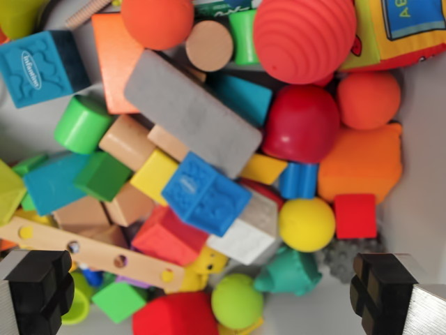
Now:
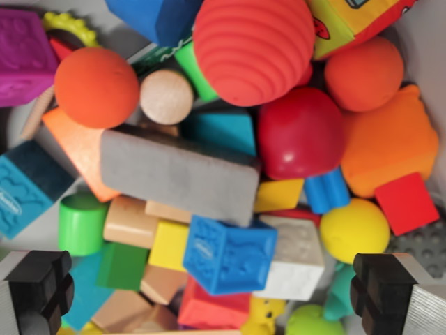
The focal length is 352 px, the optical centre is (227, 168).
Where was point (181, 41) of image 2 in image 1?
[238, 7]
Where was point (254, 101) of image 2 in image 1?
[287, 76]
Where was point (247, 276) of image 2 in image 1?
[214, 220]
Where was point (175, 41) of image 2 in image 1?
[235, 5]
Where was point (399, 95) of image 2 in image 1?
[386, 127]
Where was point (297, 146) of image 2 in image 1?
[296, 132]
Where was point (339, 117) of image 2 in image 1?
[337, 123]
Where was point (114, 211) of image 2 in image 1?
[119, 125]
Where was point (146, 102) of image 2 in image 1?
[191, 42]
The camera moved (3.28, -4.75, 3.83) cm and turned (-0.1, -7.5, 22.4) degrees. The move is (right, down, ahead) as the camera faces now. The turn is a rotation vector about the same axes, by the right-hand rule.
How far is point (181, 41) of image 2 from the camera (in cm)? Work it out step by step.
Match in image 1: (238, 7)
Lens distortion: small
With the camera's turn undone = (238, 7) rotated by (0.1, 7.5, -22.4) degrees = (221, 5)
Shift in x = 221 - 181 = 40 px
Pixels from centre = 221 - 227 = -6 px
Depth = (focal length * move right - pixels from centre * move ahead) / shift = (352 * 3.28 - (-6) * 3.83) / 40 = (1154.56 - (-22.98)) / 40 = 1177.54 / 40 = 29.4 cm
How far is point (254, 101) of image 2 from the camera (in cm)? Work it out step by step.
Match in image 1: (287, 76)
Lens distortion: small
With the camera's turn undone = (287, 76) rotated by (0.1, 7.5, -22.4) degrees = (293, 48)
Shift in y = 48 - 101 = -53 px
Pixels from centre = 48 - 168 = -120 px
Depth = (focal length * move down - pixels from centre * move ahead) / shift = (352 * (-4.75) - (-120) * 3.83) / (-53) = (-1672 - (-459.6)) / (-53) = -1212.4 / (-53) = 22.9 cm
